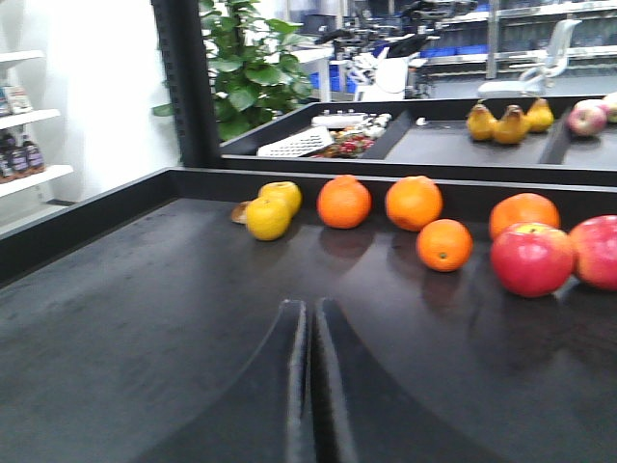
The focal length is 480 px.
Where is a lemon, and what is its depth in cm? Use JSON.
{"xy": [268, 216], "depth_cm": 83.6}
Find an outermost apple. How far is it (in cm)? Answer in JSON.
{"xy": [532, 255], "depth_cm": 58.3}
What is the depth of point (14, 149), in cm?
242.6
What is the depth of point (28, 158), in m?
2.477
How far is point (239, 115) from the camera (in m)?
2.561
